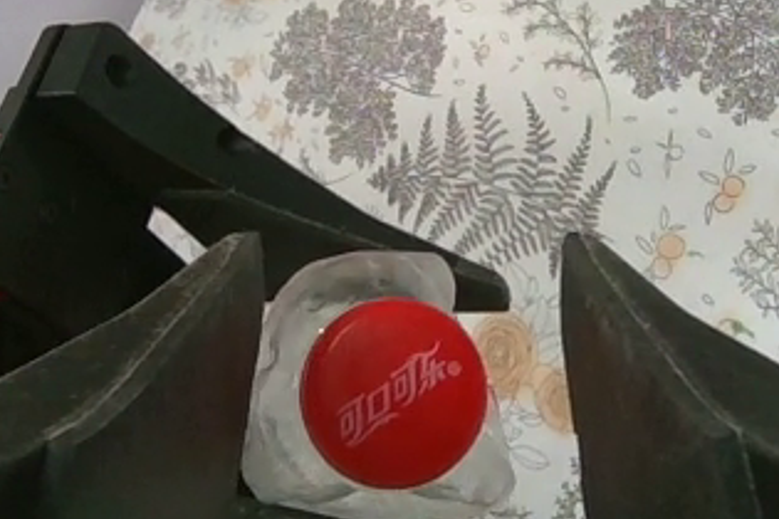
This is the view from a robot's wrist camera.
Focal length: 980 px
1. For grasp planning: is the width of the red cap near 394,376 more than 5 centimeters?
no
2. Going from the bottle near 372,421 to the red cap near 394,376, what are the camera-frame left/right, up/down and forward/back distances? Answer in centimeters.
0.4 to the right, 0.7 up and 0.1 forward
